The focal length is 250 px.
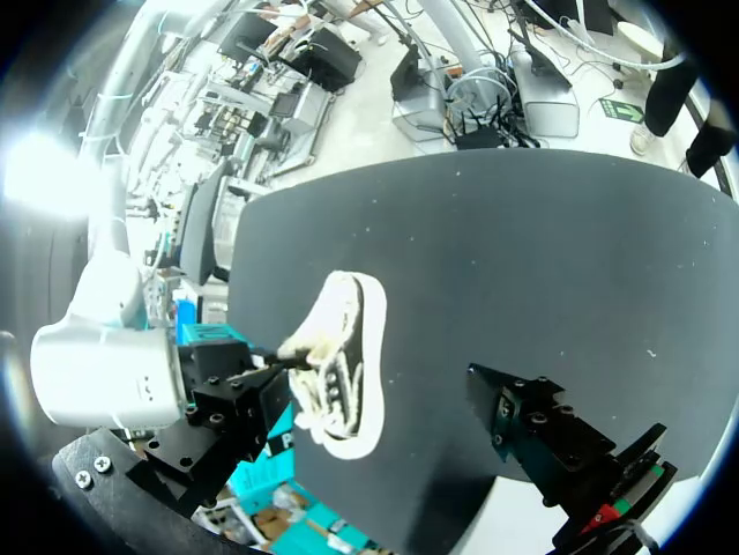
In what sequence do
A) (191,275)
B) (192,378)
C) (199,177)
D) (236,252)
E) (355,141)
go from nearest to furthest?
(192,378) < (236,252) < (191,275) < (355,141) < (199,177)

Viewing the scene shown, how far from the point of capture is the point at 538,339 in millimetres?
198

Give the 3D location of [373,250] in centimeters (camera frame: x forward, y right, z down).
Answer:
(33.0, -0.4, -4.7)

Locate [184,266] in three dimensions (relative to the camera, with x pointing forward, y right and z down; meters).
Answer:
(1.475, -1.509, -0.142)

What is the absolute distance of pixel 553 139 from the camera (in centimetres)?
66.1

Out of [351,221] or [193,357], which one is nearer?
[193,357]

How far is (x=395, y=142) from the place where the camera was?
1239 mm

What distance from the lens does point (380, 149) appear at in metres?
1.299

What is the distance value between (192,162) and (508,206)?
5.223 meters

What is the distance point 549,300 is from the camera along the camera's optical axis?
0.639ft

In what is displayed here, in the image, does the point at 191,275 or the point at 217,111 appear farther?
the point at 217,111

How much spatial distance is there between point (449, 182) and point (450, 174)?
0.011 meters

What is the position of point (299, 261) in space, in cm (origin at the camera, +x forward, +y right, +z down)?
(43.3, -14.1, -4.2)

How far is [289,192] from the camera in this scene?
491 millimetres

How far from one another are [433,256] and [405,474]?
0.303 m

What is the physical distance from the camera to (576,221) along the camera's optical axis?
0.584 feet

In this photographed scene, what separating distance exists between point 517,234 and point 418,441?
272mm

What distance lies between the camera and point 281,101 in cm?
142.0

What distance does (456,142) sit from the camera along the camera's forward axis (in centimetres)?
89.5

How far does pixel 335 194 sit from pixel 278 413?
36.8 centimetres

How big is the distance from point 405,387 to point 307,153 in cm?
187.1

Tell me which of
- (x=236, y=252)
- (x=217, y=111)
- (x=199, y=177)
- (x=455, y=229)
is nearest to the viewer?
(x=455, y=229)
